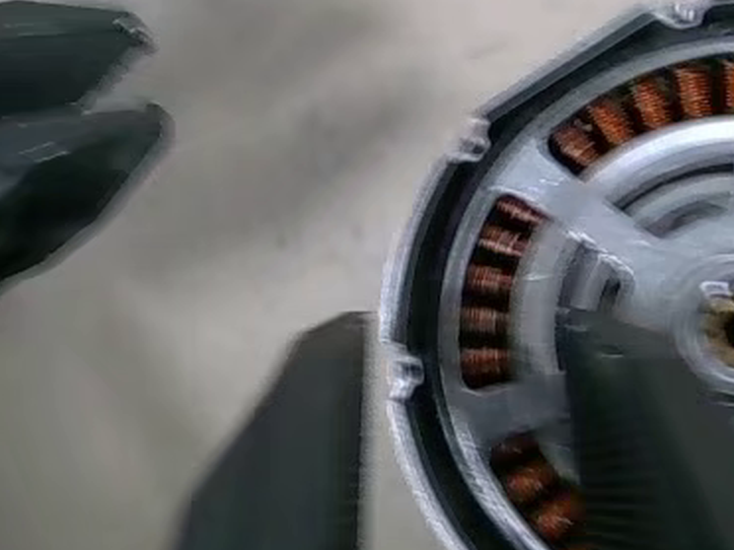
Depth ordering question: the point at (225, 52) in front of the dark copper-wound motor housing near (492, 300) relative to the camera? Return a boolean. false
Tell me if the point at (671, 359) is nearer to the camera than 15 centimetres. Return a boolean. true
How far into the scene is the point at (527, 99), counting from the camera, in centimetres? 10.5 centimetres
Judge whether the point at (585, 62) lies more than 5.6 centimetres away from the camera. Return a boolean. true
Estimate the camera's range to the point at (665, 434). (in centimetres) 6.8 centimetres
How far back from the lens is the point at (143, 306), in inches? 6.6 inches
